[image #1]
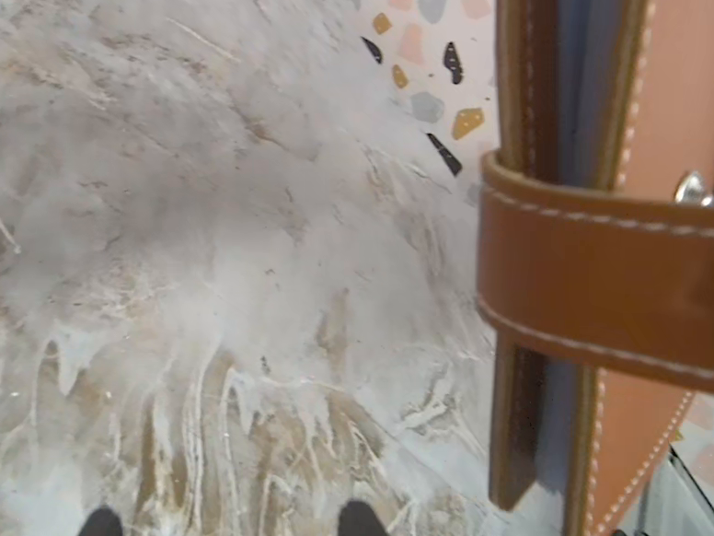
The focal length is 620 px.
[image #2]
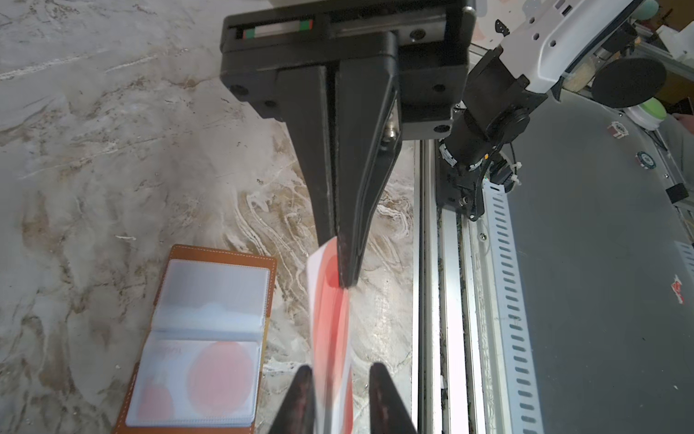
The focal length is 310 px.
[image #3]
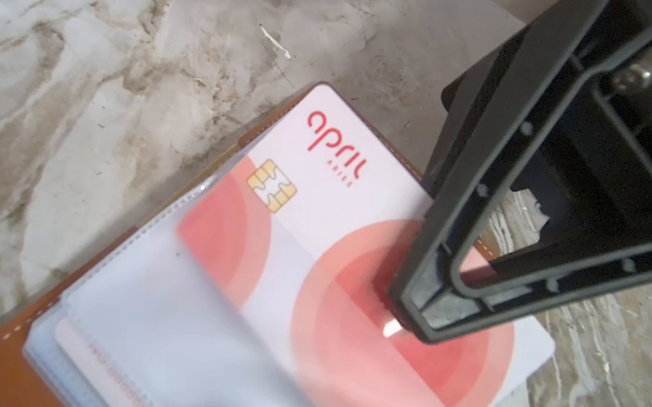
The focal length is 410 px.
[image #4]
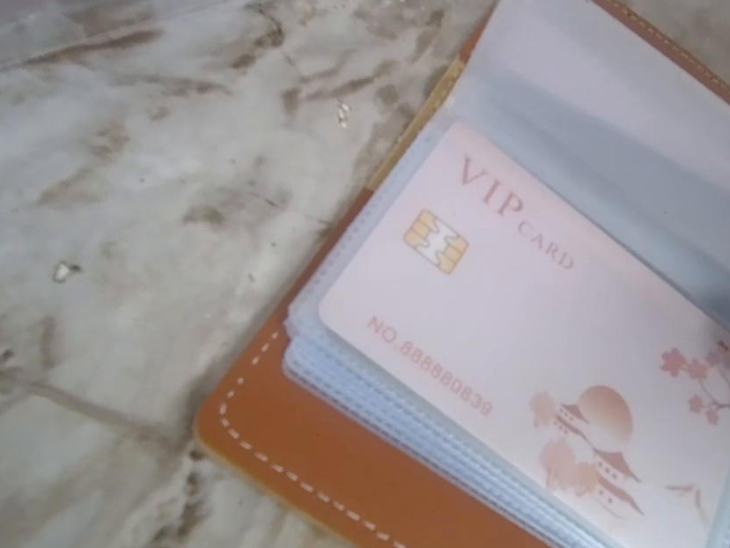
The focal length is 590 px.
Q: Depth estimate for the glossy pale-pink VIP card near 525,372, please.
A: roughly 109 mm
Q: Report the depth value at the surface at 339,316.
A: roughly 107 mm
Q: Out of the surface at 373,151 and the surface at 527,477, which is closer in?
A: the surface at 527,477
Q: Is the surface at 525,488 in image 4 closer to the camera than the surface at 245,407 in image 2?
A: yes
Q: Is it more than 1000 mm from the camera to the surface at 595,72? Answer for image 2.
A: no
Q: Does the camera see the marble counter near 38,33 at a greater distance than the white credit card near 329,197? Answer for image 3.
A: yes
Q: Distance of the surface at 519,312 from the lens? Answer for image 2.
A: roughly 394 mm
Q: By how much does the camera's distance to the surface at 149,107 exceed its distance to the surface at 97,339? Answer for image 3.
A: roughly 47 mm
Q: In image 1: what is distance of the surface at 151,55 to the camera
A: roughly 371 mm
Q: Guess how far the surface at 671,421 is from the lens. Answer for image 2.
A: roughly 387 mm
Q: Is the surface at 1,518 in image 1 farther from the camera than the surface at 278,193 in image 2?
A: no
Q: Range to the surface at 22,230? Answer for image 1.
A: roughly 248 mm
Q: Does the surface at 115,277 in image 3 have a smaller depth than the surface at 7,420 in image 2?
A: yes
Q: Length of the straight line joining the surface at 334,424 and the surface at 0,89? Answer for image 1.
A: roughly 237 mm
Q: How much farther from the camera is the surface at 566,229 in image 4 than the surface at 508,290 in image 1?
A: 30 mm
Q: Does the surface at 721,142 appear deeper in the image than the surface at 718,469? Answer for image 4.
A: yes
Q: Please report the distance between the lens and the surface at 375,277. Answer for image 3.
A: roughly 106 mm
